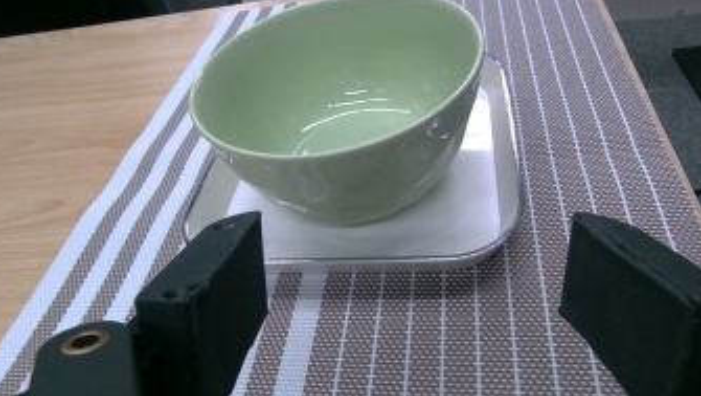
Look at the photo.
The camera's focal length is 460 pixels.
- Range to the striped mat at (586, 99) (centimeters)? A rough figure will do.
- about 24 centimeters
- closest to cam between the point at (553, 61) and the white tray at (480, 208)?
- the white tray at (480, 208)
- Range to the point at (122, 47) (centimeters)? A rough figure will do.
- about 42 centimeters
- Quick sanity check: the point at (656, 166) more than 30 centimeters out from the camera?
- no
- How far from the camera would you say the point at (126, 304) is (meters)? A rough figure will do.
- about 0.21 meters
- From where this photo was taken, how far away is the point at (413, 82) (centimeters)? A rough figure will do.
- about 23 centimeters
